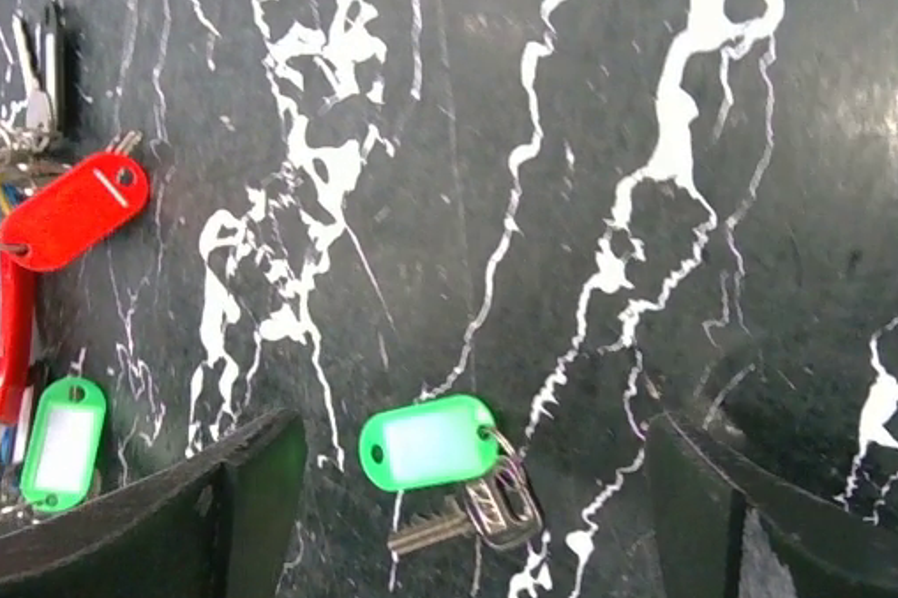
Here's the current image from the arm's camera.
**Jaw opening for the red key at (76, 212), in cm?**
2.3 cm

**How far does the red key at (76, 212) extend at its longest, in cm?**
5.4 cm

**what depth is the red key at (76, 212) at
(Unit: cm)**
25.1 cm

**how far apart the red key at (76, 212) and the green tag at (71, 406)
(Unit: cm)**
7.0 cm

